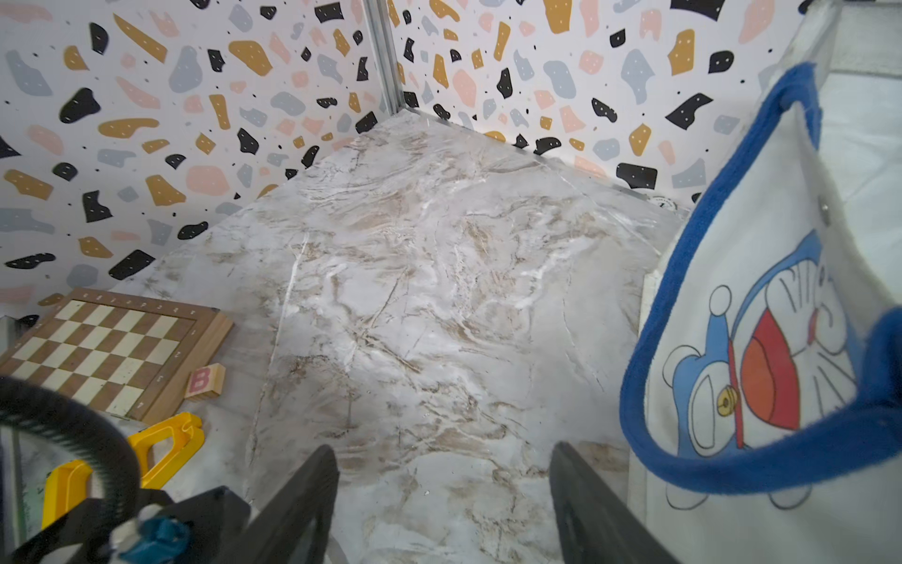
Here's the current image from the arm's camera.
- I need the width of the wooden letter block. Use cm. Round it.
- 4cm
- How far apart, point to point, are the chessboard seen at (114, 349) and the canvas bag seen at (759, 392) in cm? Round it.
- 57cm
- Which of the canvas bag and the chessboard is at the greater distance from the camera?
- the chessboard
